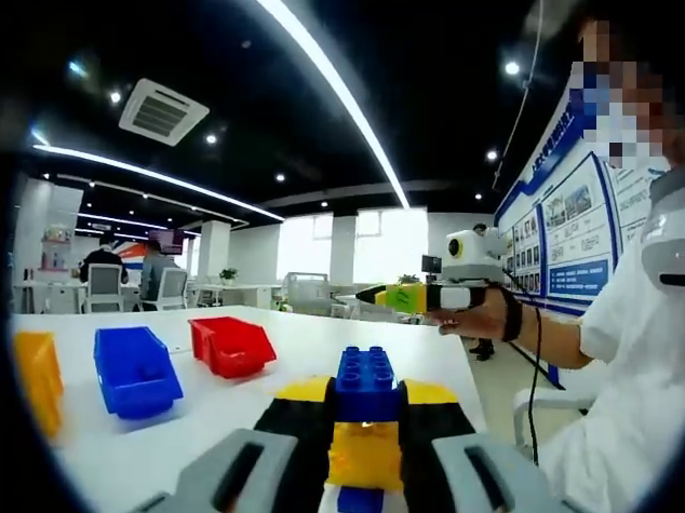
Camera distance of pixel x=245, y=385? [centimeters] 29.6 cm
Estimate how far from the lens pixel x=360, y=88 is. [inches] 74.6 in
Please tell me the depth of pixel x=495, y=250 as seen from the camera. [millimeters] 237 mm
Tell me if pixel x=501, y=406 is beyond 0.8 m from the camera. yes
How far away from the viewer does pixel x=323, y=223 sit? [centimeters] 547.1 cm
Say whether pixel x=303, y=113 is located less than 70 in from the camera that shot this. no
